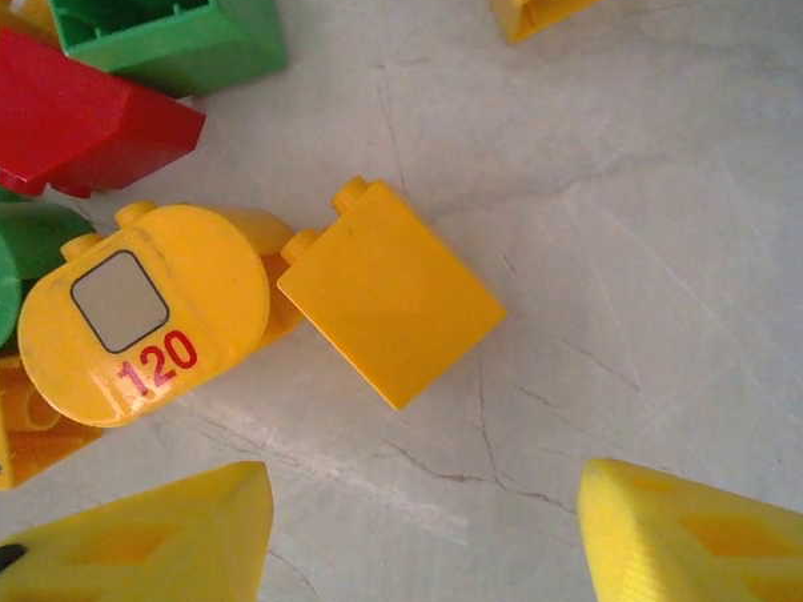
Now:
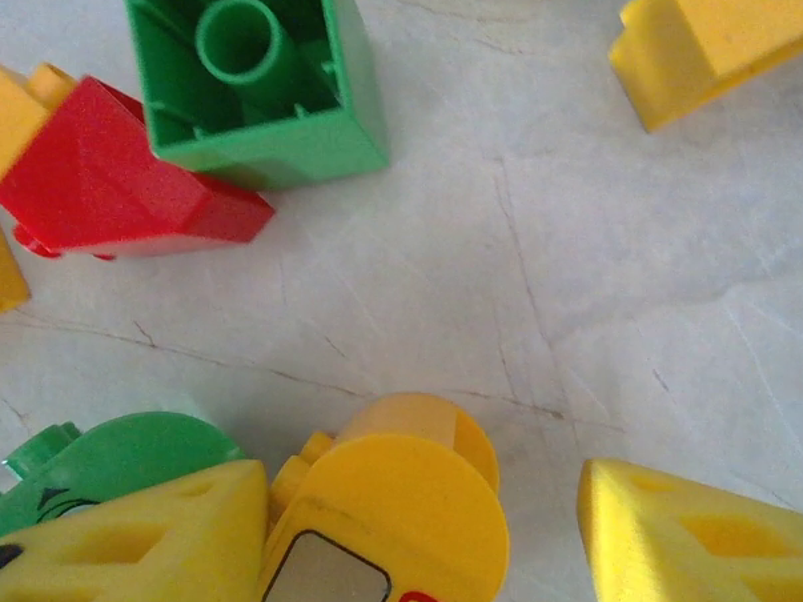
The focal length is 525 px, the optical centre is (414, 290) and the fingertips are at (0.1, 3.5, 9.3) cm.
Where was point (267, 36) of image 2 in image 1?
out of view
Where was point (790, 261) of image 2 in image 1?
[622, 164]
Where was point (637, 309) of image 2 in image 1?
[492, 202]
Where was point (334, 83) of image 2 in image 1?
out of view
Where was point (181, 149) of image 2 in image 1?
[87, 47]
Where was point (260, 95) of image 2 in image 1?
[150, 2]
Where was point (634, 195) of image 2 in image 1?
[494, 101]
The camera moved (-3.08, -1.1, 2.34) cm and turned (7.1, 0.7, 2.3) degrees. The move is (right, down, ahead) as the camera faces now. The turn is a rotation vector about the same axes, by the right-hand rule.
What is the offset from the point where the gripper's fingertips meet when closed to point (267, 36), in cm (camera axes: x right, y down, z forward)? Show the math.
In image 1: out of view, so can't triangulate
Estimated depth ≈ 8.5 cm
Right of the camera = (x - centre x) * depth / focal length = (267 - 414) * 8.5 / 525 = -2.4 cm
Down from the camera = (y - centre y) * depth / focal length = (36 - 290) * 8.5 / 525 = -4.1 cm
Offset = (right, down, depth) - fingertips = (-2.4, -4.1, 8.5) - (0.1, 3.5, 9.3) = (-2.5, -7.6, -0.8) cm
Between the fingers? no
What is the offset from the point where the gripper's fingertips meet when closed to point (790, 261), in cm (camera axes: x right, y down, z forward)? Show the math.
In image 1: (622, 164)
Lens distortion: small
With the camera's turn undone = (622, 164) rotated by (-7.1, -0.7, -2.3) degrees = (606, 224)
Shift in x = 606 - 790 = -184 px
Pixels from centre = 606 - 414 = 192 px
Depth = (focal length * move right - pixels from centre * move ahead) / shift = (525 * (-3.08) - 192 * 2.34) / (-184) = (-1617 - 449.28) / (-184) = -2066.28 / (-184) = 11.2 cm
Right of the camera = (x - centre x) * depth / focal length = (790 - 414) * 11.2 / 525 = 8.0 cm
Down from the camera = (y - centre y) * depth / focal length = (261 - 290) * 11.2 / 525 = -0.6 cm
Offset = (right, down, depth) - fingertips = (8.0, -0.6, 11.2) - (0.1, 3.5, 9.3) = (7.9, -4.1, 1.9) cm
Between the fingers? no
